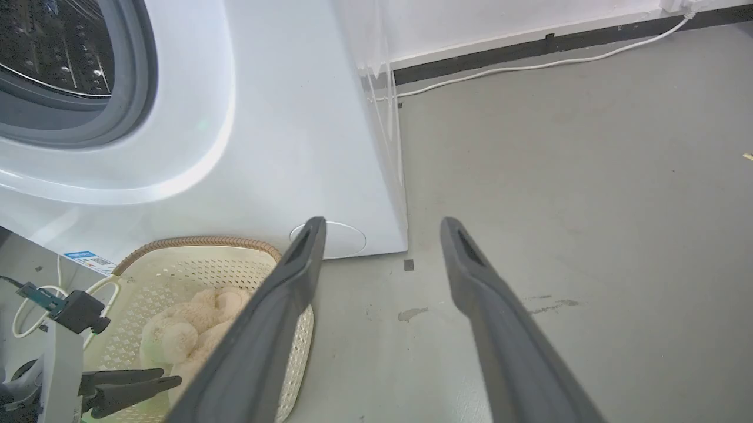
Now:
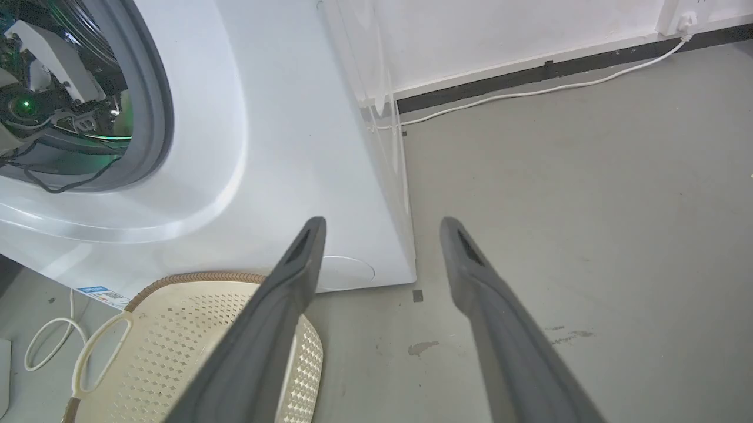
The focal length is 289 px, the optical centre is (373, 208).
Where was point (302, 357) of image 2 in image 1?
hidden
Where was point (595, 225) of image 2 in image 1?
[586, 200]
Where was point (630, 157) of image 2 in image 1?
[625, 134]
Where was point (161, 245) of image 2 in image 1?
[148, 208]
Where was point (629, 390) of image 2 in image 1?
[610, 357]
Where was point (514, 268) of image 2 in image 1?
[504, 240]
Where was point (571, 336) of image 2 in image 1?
[558, 304]
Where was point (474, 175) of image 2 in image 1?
[469, 148]
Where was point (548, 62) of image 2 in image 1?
[549, 35]
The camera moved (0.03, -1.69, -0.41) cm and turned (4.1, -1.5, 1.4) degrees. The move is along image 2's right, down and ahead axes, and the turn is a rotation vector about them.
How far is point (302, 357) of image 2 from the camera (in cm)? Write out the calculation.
Same point in image 1: hidden, so can't triangulate
Estimated depth ≈ 35.4 cm
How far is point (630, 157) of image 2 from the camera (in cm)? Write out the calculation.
Same point in image 1: (625, 134)
Lens distortion: too large to triangulate
Estimated depth ≈ 53.1 cm
